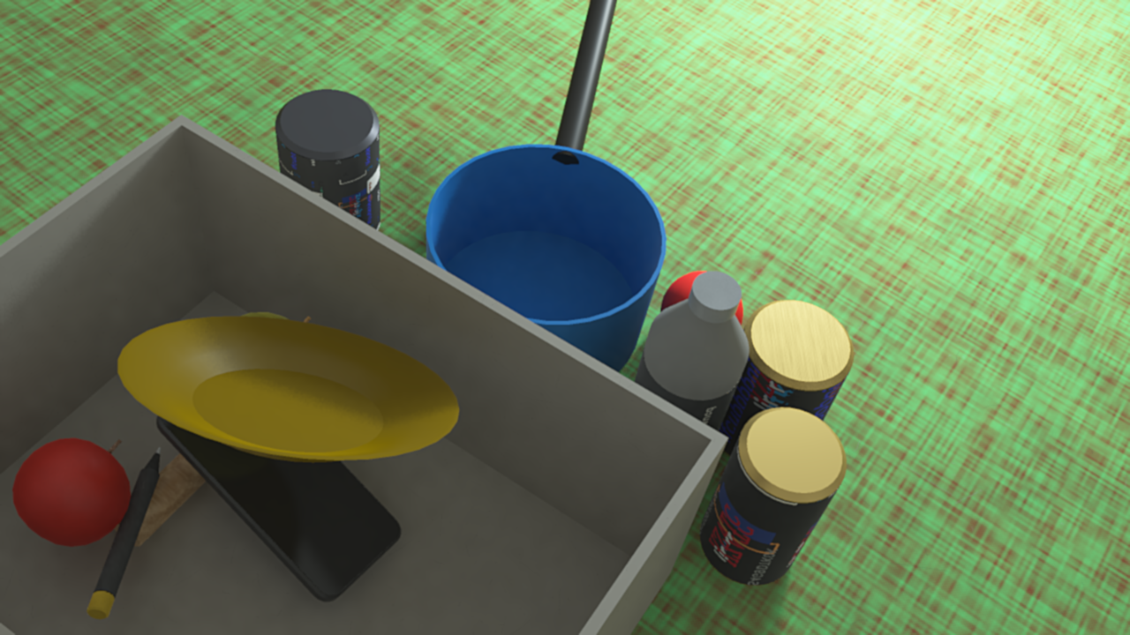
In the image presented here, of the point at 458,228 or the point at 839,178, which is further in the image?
the point at 839,178

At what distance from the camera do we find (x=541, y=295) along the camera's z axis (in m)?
0.90

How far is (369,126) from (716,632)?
0.43 m

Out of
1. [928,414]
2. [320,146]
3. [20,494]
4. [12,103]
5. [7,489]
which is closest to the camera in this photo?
[20,494]

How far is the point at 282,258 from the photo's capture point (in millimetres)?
772

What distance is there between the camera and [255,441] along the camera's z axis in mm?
587

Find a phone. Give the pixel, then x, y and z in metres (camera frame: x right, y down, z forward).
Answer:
(297, 510), at (-0.167, 0.120, 0.723)

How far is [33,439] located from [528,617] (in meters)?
0.35

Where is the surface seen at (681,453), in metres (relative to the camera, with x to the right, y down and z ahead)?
(0.066, 0.077, 0.658)

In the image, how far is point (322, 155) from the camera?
815mm

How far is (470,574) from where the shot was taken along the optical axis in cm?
74.7

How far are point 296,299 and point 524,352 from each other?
0.20 m

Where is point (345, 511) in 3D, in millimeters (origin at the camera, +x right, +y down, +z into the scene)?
(-140, 124, 740)

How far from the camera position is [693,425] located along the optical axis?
2.089 ft

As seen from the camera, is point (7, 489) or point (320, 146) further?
point (320, 146)

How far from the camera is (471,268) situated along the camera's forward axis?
2.963 ft

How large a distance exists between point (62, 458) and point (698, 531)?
405 millimetres

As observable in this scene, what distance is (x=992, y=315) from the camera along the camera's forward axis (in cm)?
94.2
